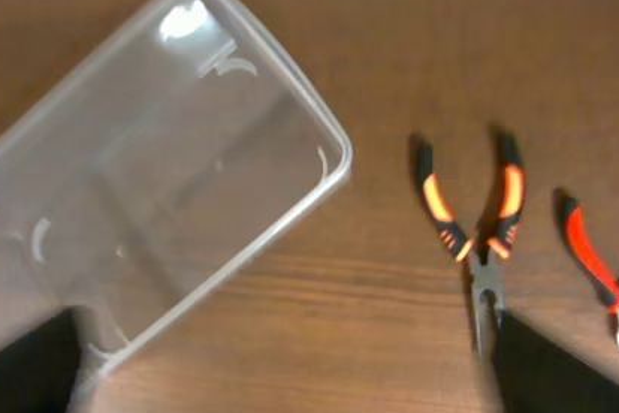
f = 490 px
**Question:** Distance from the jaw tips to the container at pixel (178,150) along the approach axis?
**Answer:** 13 inches

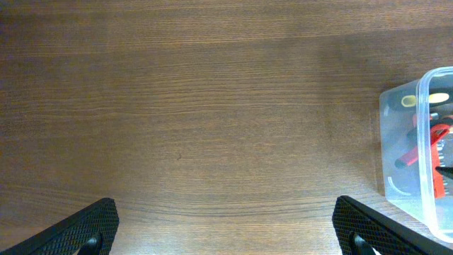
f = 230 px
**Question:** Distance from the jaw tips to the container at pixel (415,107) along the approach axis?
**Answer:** 7 inches

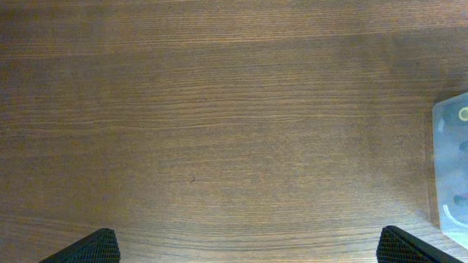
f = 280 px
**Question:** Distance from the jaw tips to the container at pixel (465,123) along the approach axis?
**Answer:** 7 inches

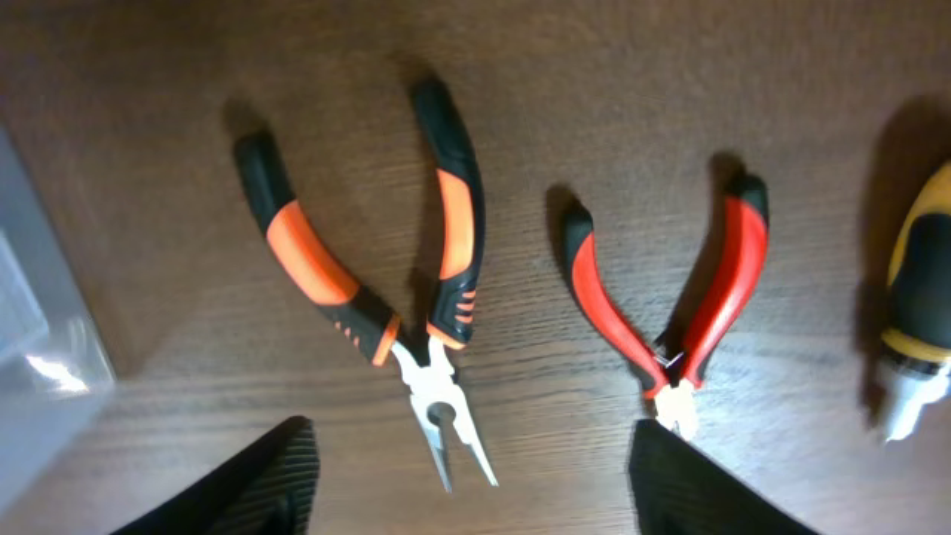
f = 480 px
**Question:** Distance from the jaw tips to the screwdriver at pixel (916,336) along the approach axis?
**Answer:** 3 inches

